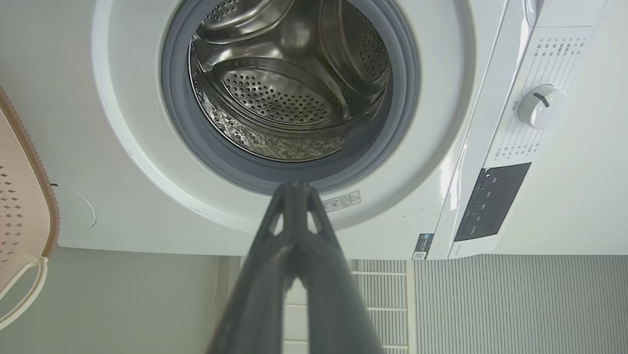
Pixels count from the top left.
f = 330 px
range to the point at (200, 191): 54.1 cm.
the point at (71, 211) depth (from camera): 55.5 cm.
farthest of the point at (500, 42) and the point at (90, 316): The point at (90, 316).
direct distance the point at (441, 123)–the point at (236, 112): 30.3 cm.
lens-to-point at (64, 245) distance: 61.1 cm.
distance from camera to the point at (236, 112): 50.5 cm.
